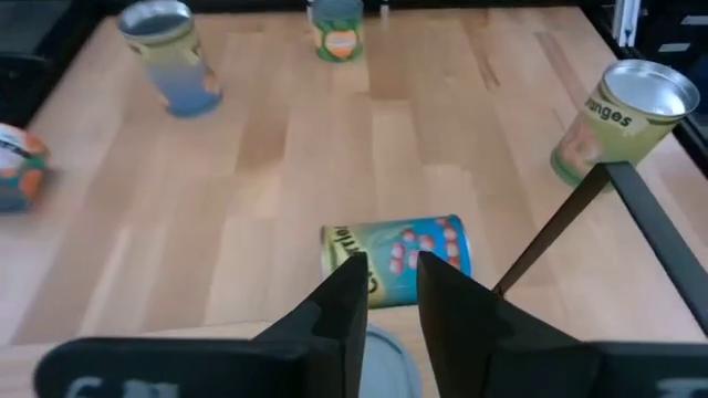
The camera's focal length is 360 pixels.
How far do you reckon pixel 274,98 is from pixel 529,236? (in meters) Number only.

0.309

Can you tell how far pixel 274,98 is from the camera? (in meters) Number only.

0.420

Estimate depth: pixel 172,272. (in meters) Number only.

0.297

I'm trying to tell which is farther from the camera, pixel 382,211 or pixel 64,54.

pixel 64,54

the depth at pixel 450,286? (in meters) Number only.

0.080

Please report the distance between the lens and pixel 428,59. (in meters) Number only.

0.463

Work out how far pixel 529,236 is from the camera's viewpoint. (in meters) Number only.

0.314

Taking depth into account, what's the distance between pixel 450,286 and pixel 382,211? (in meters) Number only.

0.251

